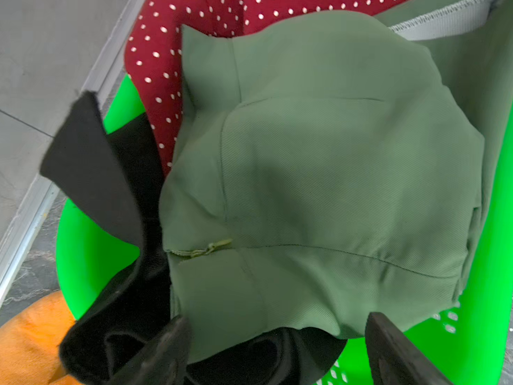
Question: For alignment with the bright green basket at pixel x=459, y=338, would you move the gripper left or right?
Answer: Pretty sure it's right.

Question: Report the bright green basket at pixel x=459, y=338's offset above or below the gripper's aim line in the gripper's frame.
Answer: For the arm to point straight at the bright green basket at pixel x=459, y=338, its up/down shift in the gripper's own frame is 3.8 cm down.

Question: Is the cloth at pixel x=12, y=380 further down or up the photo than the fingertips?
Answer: The cloth at pixel x=12, y=380 is further down in the photo.

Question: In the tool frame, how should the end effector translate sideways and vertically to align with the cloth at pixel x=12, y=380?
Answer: In the tool frame, pointing the fingers straight at the cloth at pixel x=12, y=380 calls for a shift of 19.0 cm to the left and 9.6 cm down.

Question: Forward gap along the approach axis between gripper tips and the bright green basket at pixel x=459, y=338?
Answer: I'd say 2.3 cm.

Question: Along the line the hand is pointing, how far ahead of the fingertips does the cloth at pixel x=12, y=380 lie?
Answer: I'd say 3.2 cm.

